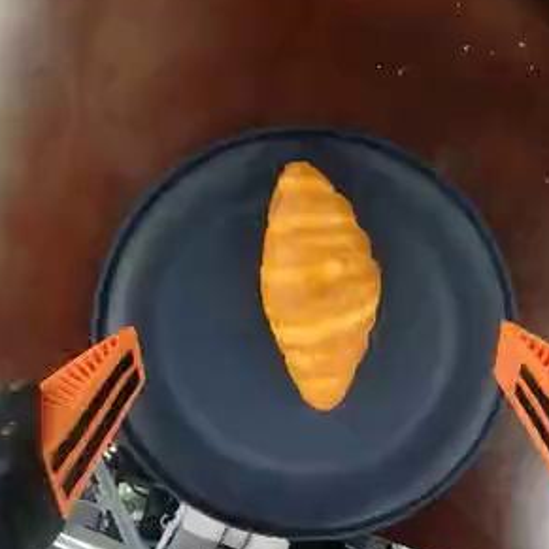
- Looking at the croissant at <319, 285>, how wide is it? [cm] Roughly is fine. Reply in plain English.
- The width across the croissant at <319, 285> works out to 7 centimeters.
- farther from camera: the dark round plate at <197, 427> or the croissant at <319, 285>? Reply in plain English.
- Checking the dark round plate at <197, 427> against the croissant at <319, 285>, the farther from the camera turns out to be the dark round plate.
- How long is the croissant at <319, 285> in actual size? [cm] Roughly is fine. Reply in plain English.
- Judging from the image, the croissant at <319, 285> is about 14 centimeters long.
